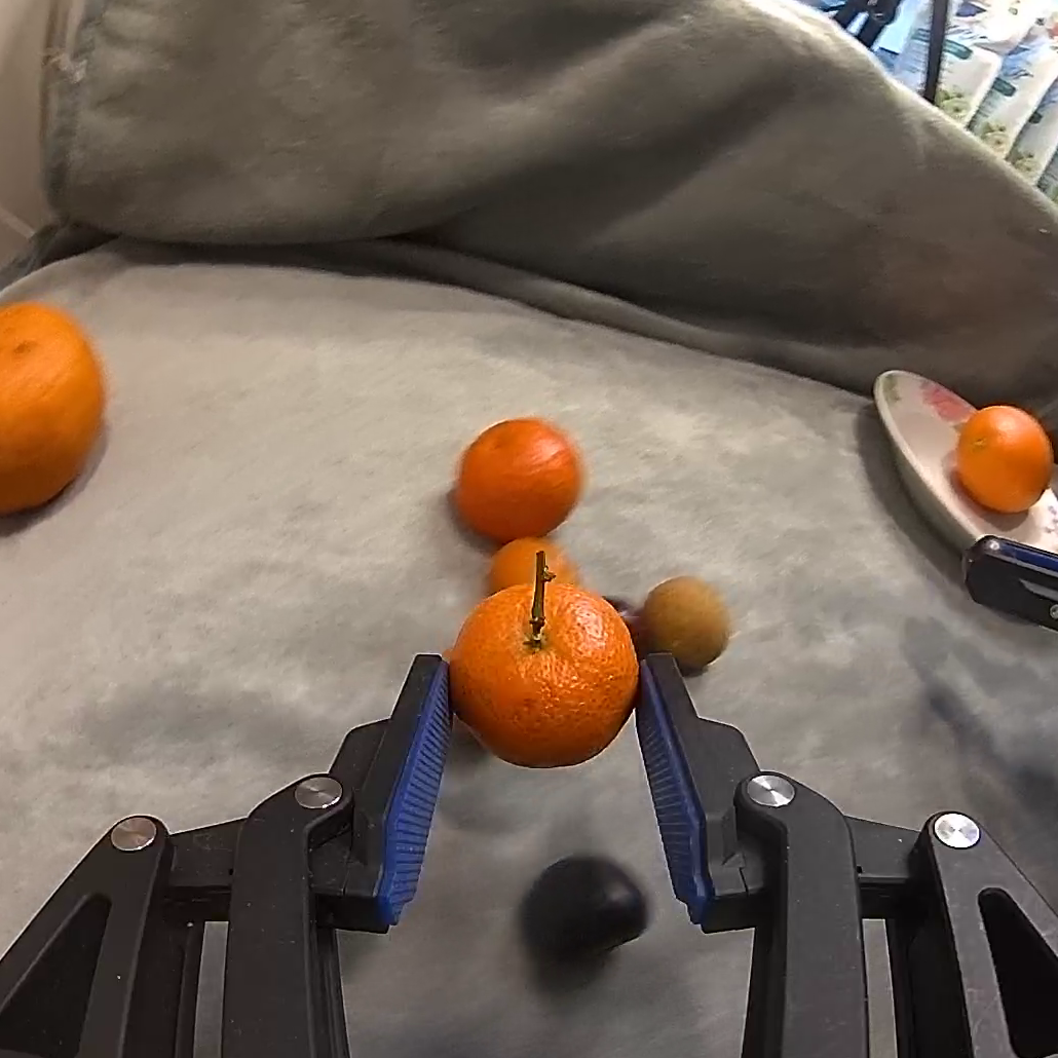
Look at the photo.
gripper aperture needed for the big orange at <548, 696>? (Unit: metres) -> 0.035
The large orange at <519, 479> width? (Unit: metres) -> 0.036
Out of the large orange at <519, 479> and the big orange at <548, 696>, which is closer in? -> big orange
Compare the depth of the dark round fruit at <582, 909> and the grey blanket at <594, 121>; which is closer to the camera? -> dark round fruit
